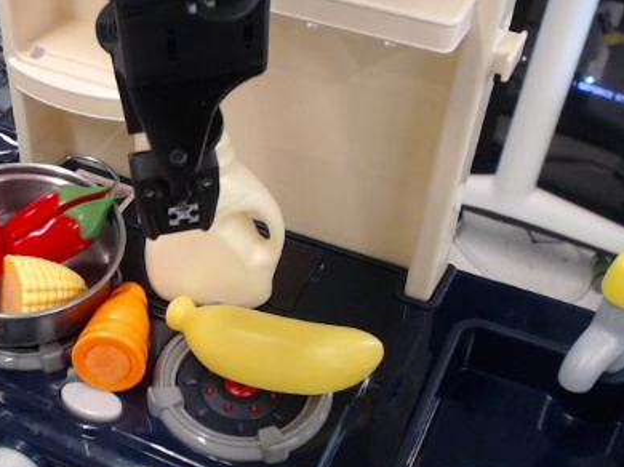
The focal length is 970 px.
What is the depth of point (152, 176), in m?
0.316
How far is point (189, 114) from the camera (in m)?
0.309
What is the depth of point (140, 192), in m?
0.317
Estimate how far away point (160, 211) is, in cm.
32.7
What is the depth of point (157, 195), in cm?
31.9
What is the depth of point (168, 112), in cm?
31.0
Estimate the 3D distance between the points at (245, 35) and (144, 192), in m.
0.059
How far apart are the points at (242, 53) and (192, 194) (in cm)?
4.7
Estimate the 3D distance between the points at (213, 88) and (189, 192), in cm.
3.5
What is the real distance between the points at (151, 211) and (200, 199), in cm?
1.7
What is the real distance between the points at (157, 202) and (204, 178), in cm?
1.8
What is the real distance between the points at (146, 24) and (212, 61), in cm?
2.8
